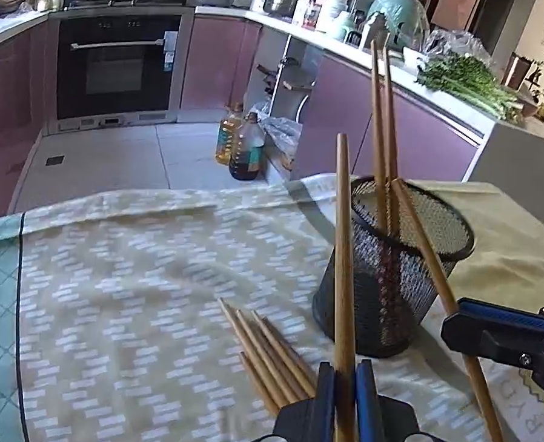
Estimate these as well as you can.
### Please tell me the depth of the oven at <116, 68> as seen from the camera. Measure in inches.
79.5 inches

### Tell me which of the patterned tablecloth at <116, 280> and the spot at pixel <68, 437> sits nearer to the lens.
The spot at pixel <68, 437>

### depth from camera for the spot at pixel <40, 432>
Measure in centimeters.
15.5 centimeters

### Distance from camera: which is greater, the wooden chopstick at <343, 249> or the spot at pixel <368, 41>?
The spot at pixel <368, 41>

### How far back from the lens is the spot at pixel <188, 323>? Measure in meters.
0.241 meters

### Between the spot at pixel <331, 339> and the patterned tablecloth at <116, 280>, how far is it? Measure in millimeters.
164 millimeters

